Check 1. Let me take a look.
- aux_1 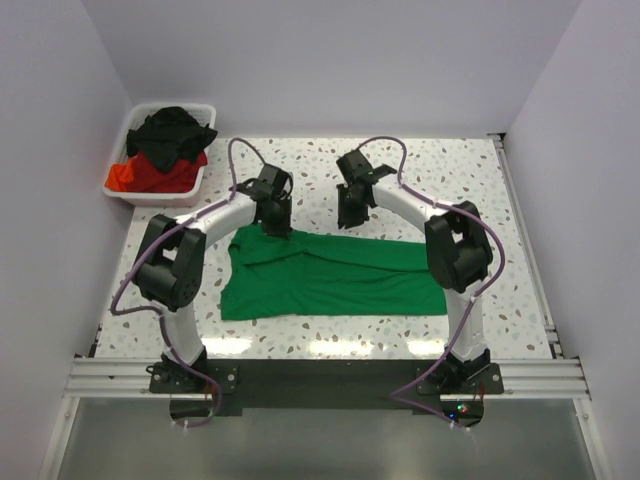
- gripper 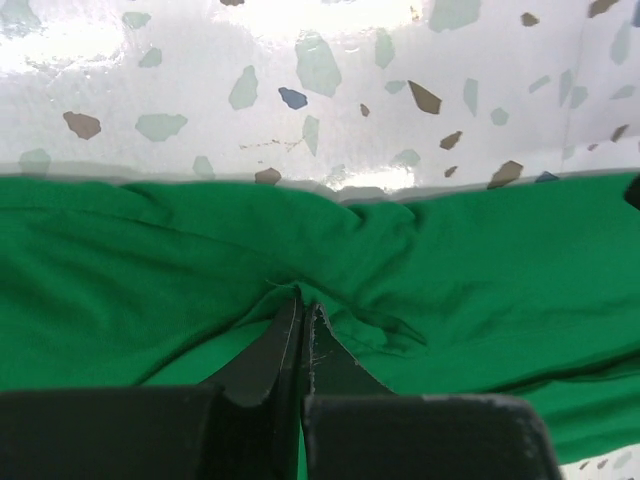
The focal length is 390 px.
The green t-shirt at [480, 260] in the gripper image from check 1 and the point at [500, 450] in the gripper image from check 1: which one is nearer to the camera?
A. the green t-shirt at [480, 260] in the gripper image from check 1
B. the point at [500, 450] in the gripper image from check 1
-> B
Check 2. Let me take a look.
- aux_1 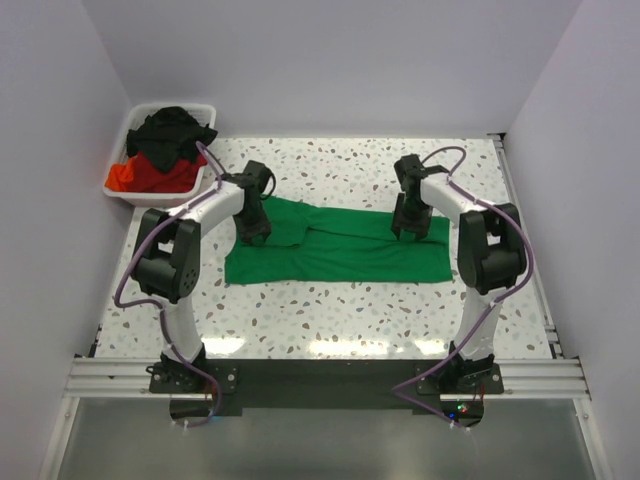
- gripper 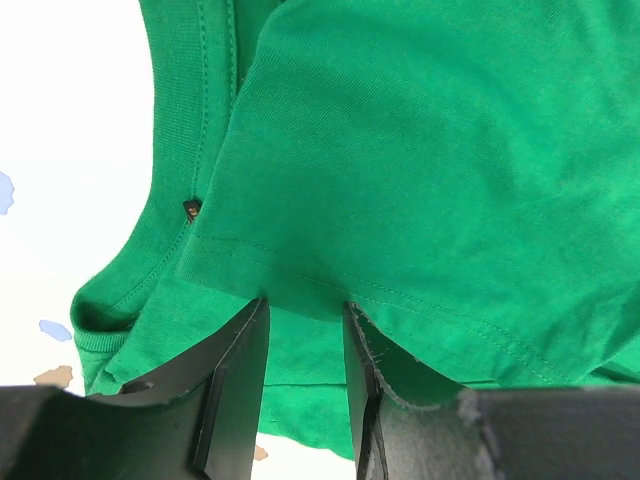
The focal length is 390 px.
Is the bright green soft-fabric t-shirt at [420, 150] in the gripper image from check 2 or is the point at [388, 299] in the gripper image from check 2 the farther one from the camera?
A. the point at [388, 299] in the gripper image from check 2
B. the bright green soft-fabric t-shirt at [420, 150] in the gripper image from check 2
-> A
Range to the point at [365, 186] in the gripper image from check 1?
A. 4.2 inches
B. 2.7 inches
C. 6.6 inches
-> C
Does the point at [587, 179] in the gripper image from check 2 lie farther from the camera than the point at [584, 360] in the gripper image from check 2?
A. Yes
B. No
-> B
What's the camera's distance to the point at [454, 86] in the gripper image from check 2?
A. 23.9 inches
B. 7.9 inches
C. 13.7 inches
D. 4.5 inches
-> D
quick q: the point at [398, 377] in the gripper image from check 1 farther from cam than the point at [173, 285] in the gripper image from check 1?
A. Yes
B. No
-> A
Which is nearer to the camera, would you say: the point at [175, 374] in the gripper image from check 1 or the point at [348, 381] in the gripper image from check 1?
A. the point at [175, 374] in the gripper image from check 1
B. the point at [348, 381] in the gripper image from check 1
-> B
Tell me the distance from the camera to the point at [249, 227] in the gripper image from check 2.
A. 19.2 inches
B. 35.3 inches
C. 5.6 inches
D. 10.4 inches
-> C
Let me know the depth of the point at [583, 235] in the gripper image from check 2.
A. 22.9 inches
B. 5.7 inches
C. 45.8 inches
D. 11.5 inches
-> B
